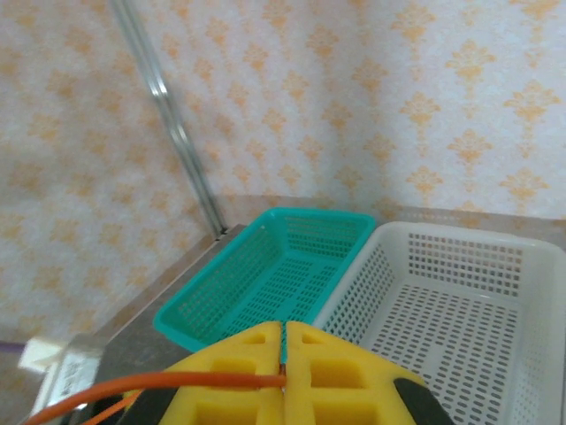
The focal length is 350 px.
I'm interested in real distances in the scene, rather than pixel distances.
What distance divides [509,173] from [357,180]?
0.25 m

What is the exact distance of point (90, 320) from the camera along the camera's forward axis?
74.0cm

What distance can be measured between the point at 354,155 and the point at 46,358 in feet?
1.75

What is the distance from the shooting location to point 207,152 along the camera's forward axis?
86.7 centimetres

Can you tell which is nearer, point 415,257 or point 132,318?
point 415,257

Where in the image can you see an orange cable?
(158, 382)

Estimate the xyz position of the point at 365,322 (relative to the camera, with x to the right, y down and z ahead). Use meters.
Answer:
(0.122, 0.174, 0.533)

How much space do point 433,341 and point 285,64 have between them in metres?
0.51

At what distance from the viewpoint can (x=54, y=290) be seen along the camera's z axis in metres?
0.68

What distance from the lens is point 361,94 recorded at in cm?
56.8

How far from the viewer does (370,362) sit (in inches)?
2.71

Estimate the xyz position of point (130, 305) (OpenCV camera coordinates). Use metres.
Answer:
(-0.367, 0.224, 0.808)

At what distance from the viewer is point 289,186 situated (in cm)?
77.5

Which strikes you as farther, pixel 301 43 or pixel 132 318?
pixel 132 318

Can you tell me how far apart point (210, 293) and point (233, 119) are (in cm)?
37.2

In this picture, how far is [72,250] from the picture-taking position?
2.296ft

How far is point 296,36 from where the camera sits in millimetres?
573

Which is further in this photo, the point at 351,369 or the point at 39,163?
the point at 39,163
